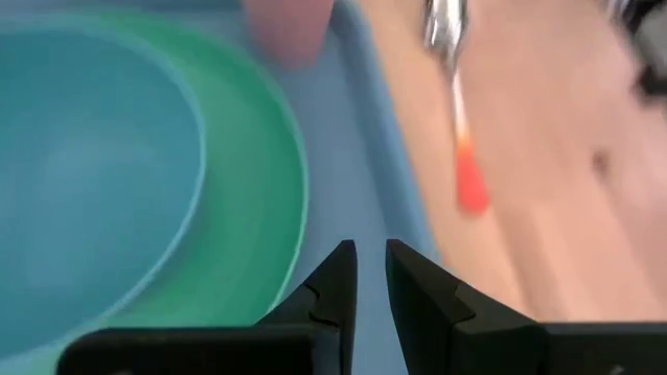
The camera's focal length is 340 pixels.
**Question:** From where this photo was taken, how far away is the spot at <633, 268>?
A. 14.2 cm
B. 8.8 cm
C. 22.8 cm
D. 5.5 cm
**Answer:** C. 22.8 cm

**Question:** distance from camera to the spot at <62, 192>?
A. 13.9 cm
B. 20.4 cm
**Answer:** B. 20.4 cm

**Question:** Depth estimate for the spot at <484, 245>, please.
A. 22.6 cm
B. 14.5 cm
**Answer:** A. 22.6 cm

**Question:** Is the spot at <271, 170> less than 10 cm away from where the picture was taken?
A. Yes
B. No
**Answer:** B. No

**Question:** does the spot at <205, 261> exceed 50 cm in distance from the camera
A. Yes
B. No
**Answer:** B. No

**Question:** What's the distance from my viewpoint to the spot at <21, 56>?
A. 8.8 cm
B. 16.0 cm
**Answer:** B. 16.0 cm

